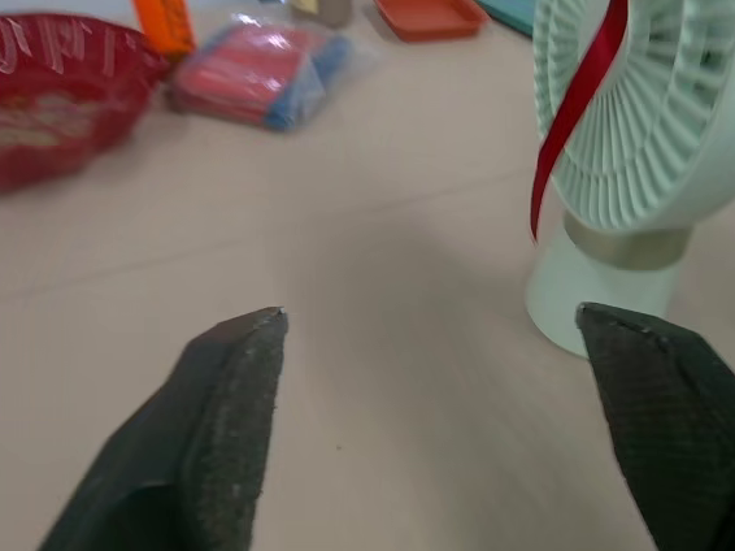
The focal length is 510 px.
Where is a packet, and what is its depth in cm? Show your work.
Location: (260, 73)
Endpoints: (192, 54), (335, 86)
Size in the image = √((335 − 192)² + (86 − 54)²) = 147 px
True size ≈ 13.7 cm
Depth = focal length × true size ÷ size in the image = 510 × 13.7 ÷ 147 = 47.5 cm
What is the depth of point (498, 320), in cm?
28.6
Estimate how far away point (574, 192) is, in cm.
22.4
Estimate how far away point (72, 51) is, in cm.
44.6
